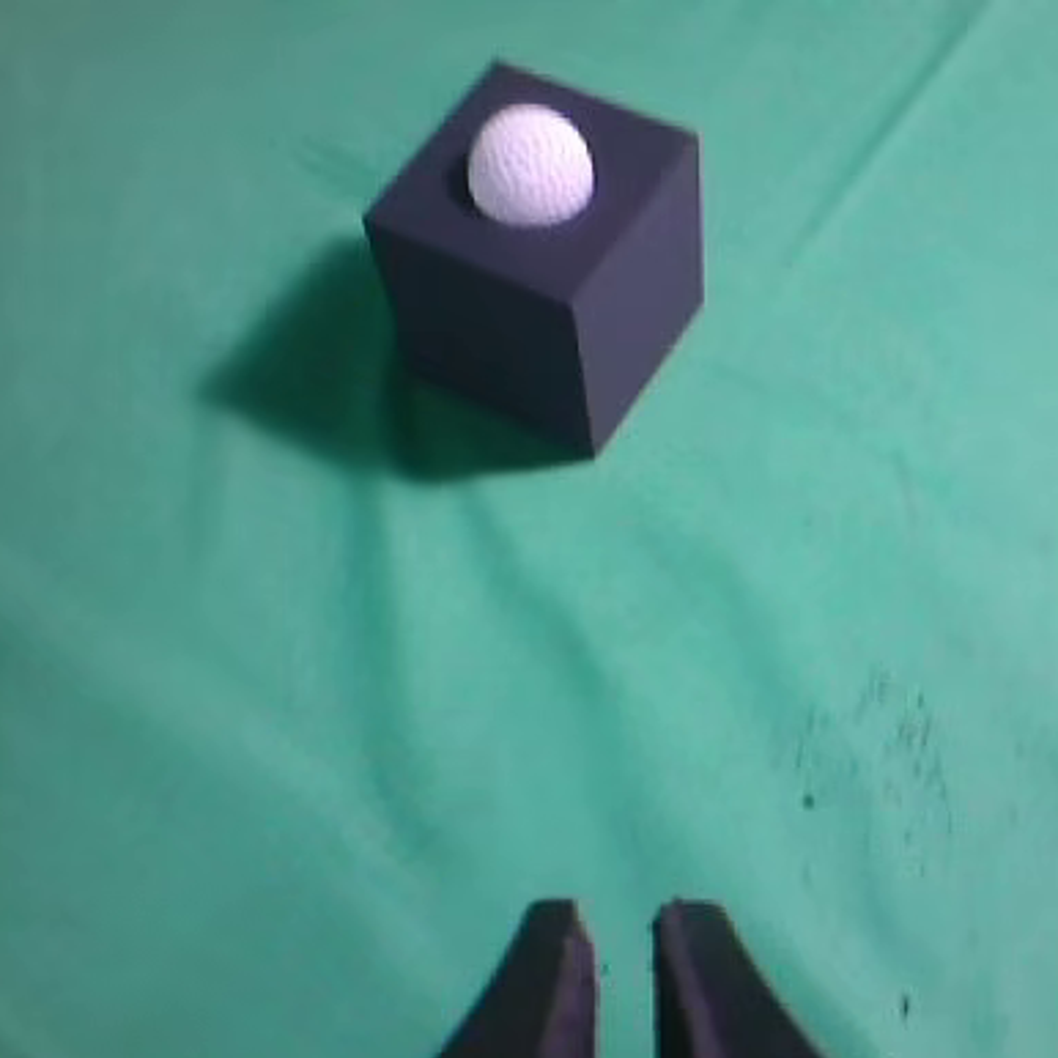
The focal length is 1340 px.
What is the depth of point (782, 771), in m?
0.423
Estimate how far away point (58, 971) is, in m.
0.406
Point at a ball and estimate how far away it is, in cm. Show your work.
Pixel: (527, 157)
Endpoints: (470, 165), (593, 165)
Apparent span = 593 - 470 = 123 px
Actual span ≈ 3.9 cm
Distance from the camera = focal length · actual span / apparent span = 1340 · 3.9 / 123 = 42.5 cm
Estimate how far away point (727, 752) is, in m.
0.427
